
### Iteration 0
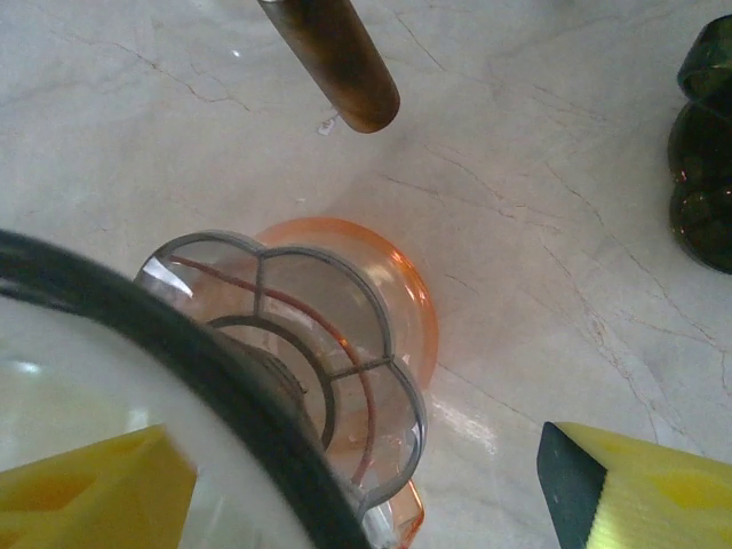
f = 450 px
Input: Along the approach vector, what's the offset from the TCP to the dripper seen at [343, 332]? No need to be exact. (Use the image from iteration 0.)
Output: 1 inch.

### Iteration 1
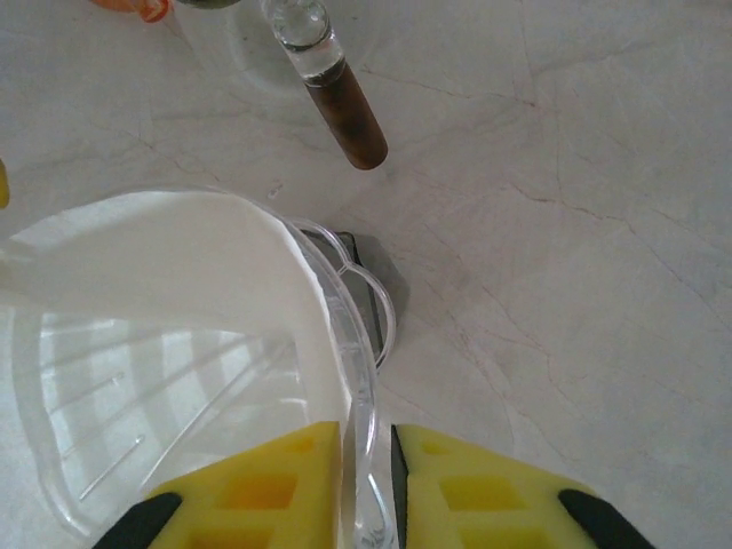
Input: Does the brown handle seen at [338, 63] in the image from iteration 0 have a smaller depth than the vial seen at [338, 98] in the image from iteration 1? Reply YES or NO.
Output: YES.
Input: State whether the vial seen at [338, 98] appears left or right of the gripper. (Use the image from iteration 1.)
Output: Left.
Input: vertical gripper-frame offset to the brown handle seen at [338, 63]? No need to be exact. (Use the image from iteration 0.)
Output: Up 3 inches.
